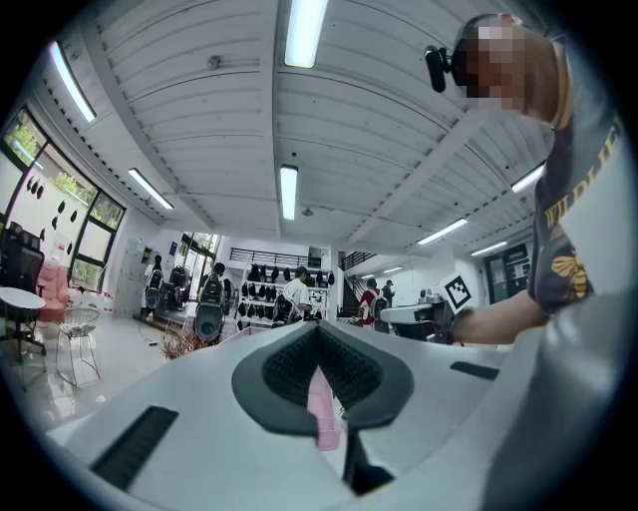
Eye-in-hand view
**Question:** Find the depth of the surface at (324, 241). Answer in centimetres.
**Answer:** 413.3cm

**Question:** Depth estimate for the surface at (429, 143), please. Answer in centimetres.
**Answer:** 130.9cm

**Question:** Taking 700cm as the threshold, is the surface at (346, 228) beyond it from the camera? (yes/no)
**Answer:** no

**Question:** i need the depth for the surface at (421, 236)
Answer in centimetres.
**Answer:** 365.4cm

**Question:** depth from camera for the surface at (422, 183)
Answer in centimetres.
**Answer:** 167.4cm

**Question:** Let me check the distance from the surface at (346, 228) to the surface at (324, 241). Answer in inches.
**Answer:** 31.0in

